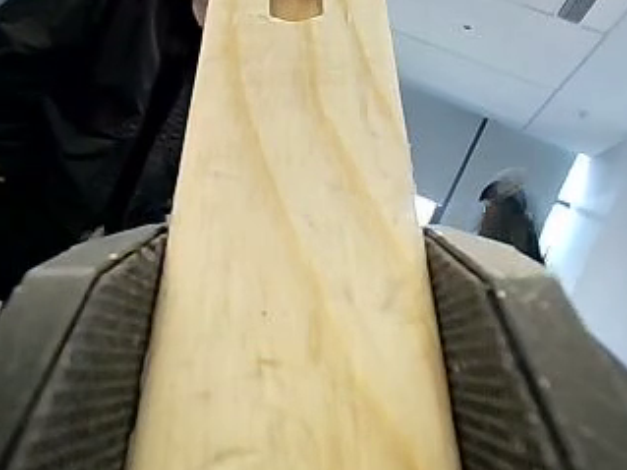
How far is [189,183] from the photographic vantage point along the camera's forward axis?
3.76 inches

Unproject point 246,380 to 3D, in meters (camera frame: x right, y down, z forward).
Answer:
(-0.009, 0.019, 0.078)

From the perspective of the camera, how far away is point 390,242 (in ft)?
0.29

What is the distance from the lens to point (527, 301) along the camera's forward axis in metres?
0.07

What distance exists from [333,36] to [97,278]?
2.53 inches

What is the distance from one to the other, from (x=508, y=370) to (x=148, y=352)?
46 mm

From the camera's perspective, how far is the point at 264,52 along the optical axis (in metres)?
0.11

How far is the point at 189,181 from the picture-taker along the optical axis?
96 mm

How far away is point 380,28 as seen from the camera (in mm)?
111

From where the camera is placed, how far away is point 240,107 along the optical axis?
0.339 feet

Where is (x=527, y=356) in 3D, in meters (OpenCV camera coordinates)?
(0.022, 0.012, 0.061)

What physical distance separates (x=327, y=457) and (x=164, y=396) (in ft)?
0.07

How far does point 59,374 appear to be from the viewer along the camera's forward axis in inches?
2.40
